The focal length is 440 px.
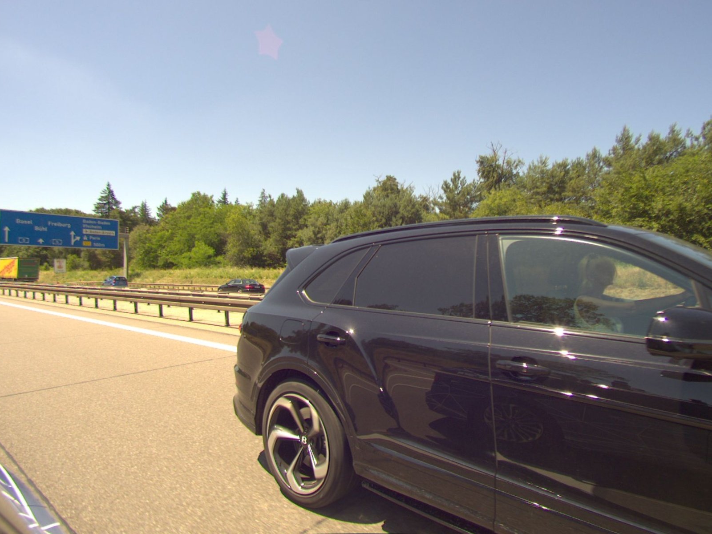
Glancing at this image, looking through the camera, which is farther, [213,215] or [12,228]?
[213,215]

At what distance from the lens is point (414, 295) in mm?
3606

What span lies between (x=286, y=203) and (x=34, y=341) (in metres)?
61.3

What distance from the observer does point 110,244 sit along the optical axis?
6832 centimetres

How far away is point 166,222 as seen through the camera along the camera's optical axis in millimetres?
79600

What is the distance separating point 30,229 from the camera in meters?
61.0

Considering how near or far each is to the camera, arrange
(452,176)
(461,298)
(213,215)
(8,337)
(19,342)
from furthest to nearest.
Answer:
(213,215)
(452,176)
(8,337)
(19,342)
(461,298)

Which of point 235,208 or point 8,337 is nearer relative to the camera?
point 8,337

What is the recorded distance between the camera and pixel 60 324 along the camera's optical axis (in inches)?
494

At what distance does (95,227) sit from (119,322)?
6304 centimetres

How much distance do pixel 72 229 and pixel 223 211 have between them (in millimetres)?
21786

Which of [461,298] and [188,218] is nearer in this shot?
[461,298]

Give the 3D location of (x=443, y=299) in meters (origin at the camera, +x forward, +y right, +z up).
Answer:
(3.43, 0.68, -0.25)

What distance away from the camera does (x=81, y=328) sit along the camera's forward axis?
11626 millimetres

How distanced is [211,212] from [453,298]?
3053 inches

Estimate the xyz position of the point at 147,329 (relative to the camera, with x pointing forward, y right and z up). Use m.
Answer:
(11.29, -5.20, -1.51)

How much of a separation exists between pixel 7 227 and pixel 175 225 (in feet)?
80.7

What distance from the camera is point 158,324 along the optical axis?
1218cm

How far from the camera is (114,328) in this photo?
38.1 ft

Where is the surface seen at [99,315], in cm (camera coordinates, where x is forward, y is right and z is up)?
(1513, -860, -157)

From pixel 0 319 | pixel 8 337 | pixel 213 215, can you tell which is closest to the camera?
pixel 8 337

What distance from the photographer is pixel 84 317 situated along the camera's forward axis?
14.2 metres

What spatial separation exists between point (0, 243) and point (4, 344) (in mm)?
63085
